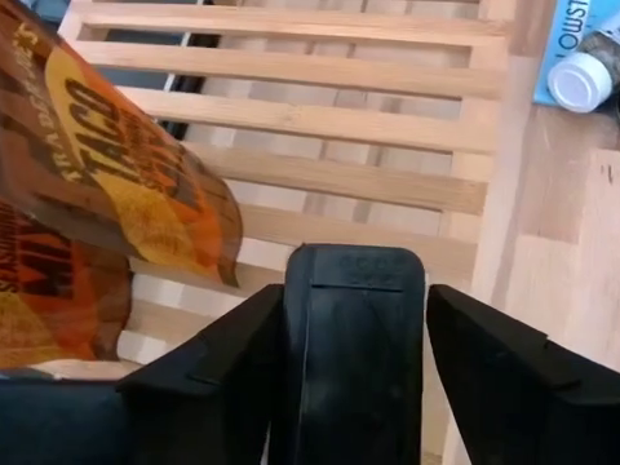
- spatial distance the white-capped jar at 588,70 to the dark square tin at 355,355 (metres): 0.322
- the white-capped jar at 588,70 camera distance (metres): 0.298
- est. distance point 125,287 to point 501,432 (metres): 0.170
